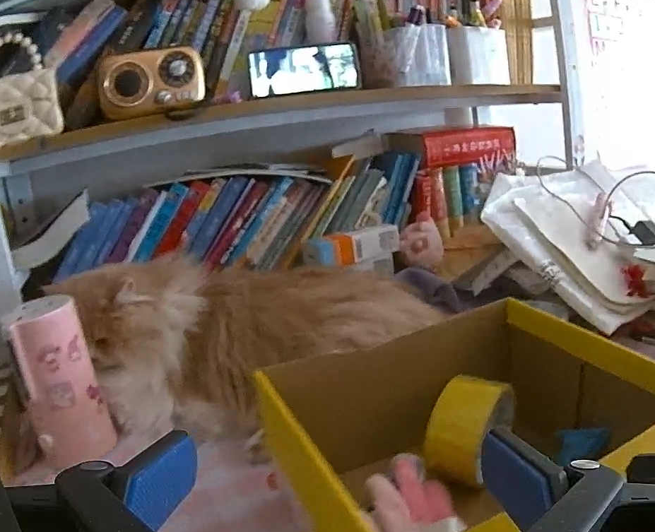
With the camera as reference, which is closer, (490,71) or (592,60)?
(490,71)

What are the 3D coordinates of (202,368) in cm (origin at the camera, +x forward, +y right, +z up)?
(51.5, -12.6, -10.2)

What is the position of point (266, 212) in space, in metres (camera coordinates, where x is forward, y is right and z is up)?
(0.761, -0.088, 0.078)

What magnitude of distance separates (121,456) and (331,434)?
0.227m

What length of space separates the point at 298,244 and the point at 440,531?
1.761 feet

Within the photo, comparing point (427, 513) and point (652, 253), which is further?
point (652, 253)

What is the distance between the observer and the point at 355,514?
0.216 metres

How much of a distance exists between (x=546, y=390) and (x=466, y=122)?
2.690ft

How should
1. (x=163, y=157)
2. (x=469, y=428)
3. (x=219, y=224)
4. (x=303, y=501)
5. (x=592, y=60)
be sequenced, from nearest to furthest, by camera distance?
(x=303, y=501), (x=469, y=428), (x=219, y=224), (x=163, y=157), (x=592, y=60)

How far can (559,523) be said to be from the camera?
0.070m

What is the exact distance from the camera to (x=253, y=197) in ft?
2.460

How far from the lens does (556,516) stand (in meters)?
0.072

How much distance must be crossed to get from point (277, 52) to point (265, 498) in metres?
0.554

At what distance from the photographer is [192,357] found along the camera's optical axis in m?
0.523

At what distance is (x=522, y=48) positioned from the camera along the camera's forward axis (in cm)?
85.7

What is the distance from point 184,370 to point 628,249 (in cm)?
58.5

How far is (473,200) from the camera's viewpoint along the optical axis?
0.953 meters

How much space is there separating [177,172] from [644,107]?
1.358 m

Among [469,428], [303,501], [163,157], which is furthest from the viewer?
[163,157]

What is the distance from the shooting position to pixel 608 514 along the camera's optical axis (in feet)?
0.244

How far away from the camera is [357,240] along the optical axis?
76.4 cm

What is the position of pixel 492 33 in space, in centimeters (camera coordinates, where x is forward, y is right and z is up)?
(75.4, 25.7, 37.3)

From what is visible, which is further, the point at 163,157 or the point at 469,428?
the point at 163,157
